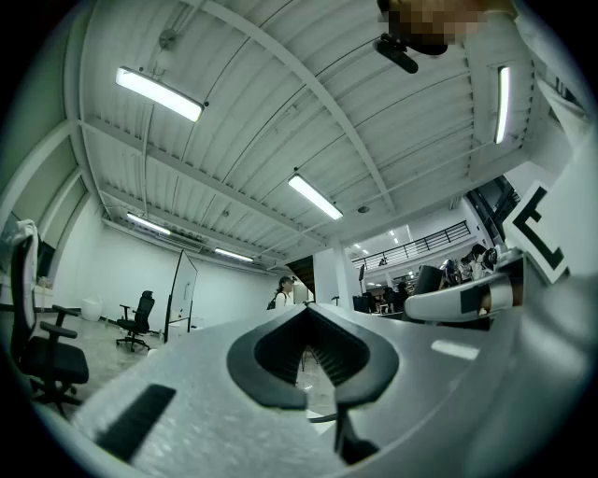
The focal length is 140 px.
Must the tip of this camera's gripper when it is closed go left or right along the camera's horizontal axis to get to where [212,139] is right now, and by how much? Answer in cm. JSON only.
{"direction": "left", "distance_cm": 122.0}

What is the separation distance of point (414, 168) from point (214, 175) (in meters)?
3.352

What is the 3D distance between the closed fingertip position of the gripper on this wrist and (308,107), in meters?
1.891

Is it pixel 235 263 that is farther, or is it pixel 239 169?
pixel 235 263

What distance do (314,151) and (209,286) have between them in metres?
4.929

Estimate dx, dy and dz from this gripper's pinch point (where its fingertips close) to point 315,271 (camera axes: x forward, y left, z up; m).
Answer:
(3.992, -0.316, -0.969)

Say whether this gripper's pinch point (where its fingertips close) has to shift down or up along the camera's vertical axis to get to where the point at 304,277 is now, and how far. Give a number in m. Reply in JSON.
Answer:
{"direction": "down", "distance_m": 1.549}

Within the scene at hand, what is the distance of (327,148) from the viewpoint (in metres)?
1.726

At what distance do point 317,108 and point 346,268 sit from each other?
315.0 centimetres

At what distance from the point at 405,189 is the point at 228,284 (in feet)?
19.281

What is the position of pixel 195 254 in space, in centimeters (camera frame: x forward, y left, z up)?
(381.0, 343.1, -55.9)

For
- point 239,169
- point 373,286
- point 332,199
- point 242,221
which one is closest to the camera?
point 239,169

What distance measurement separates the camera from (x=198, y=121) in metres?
1.205

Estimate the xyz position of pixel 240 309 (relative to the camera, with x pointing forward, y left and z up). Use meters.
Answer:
(4.565, 2.324, -2.658)

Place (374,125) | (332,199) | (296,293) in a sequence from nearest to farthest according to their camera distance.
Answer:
(374,125) → (332,199) → (296,293)

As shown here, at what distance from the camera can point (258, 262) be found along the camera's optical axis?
5301mm

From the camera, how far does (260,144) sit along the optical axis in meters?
1.618

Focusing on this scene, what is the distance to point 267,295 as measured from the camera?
5601mm

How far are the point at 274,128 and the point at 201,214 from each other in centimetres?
249.5

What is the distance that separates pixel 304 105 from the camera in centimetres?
123.0

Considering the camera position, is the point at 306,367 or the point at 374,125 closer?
the point at 374,125

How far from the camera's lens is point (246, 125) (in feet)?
4.531

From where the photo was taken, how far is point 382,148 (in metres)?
1.688

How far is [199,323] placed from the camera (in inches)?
127.03

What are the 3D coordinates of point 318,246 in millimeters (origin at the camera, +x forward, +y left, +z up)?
(4071, -399, -295)

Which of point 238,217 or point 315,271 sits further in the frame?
point 315,271

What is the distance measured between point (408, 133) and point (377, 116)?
0.569 metres
